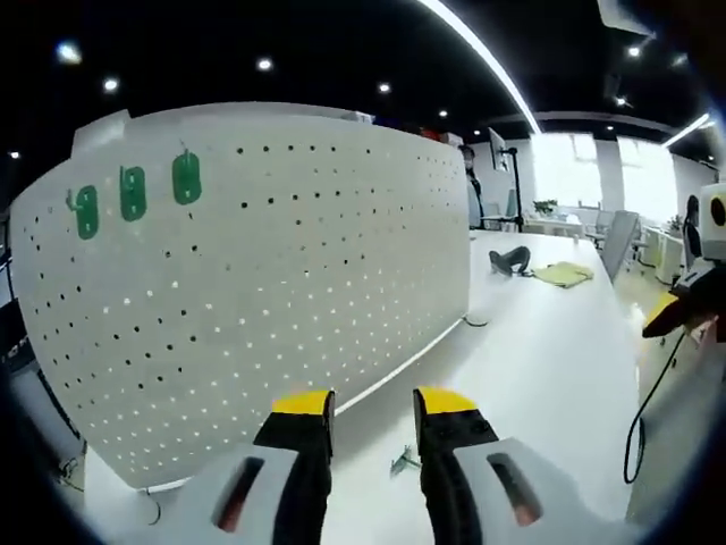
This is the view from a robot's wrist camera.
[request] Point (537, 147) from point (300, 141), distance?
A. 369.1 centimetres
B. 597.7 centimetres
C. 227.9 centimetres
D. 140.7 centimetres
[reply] B. 597.7 centimetres
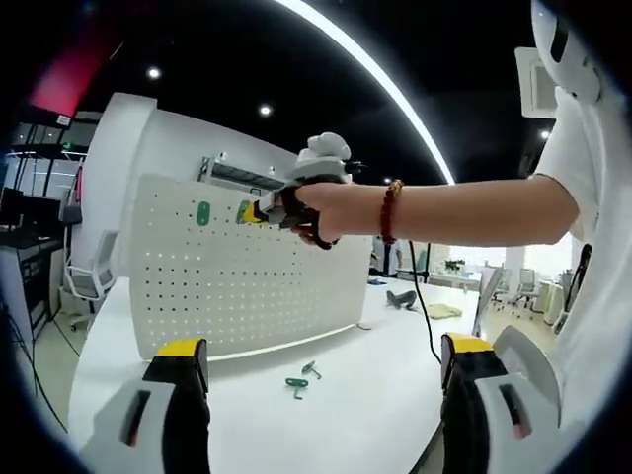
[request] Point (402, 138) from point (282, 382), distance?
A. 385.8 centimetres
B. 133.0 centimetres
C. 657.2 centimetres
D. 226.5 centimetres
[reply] A. 385.8 centimetres
